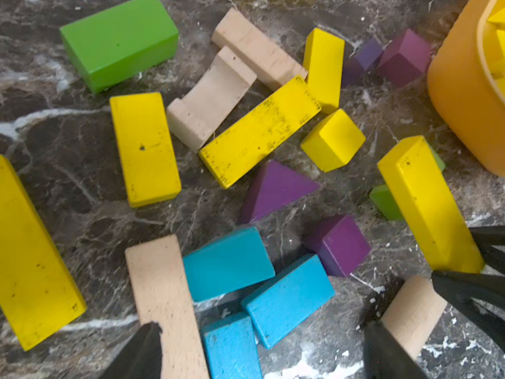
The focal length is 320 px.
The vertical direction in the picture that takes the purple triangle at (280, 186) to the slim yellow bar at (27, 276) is down.
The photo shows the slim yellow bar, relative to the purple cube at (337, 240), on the left.
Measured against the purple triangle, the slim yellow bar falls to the left in the image.
